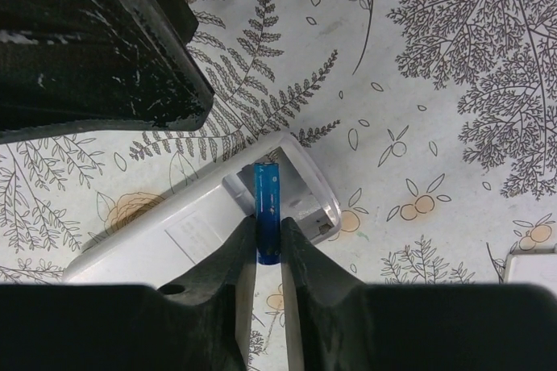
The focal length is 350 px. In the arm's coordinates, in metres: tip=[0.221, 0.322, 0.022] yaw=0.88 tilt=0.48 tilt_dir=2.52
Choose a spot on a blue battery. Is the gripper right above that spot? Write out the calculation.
Blue battery: pixel (268, 187)
Where the gripper would land: (268, 224)
Offset right in the image ≈ 0.001 m
Offset up in the image ≈ 0.021 m
Image right, in the arm's axes = (cos(yaw), sin(yaw)) = (cos(0.88), sin(0.88)) = (0.637, 0.771)
Image up, in the arm's axes = (-sin(yaw), cos(yaw)) = (-0.771, 0.637)
Move = offset right · image right + offset up · image up = 0.001 · (0.637, 0.771) + 0.021 · (-0.771, 0.637) = (-0.016, 0.014) m
Goal = tip + move = (0.221, 0.322) + (-0.016, 0.014) = (0.205, 0.336) m
Distance to move = √((-0.016)² + 0.014²) = 0.021 m
Lined up (within 0.02 m)? 0.021 ≥ 0.02, so no
